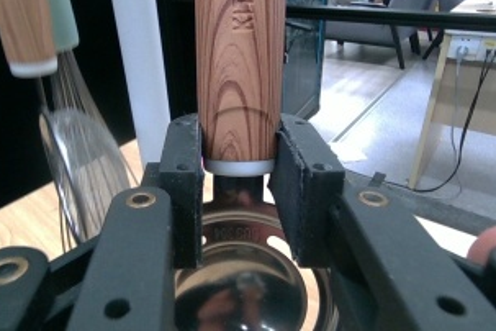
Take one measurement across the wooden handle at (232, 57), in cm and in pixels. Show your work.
Real size ≈ 2.3 cm
Edge pixels: (197, 57), (282, 57)
Apparent size = 282 − 197 = 85 px
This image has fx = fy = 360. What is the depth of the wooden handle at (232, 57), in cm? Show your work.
Distance from the camera = focal length × real size / apparent size = 360 × 2.3 / 85 = 9.7 cm
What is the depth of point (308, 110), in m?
2.110
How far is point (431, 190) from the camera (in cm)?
153.2
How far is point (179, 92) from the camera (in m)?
1.561
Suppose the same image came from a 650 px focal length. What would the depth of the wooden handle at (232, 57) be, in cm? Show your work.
Distance from the camera = focal length × real size / apparent size = 650 × 2.3 / 85 = 17.6 cm
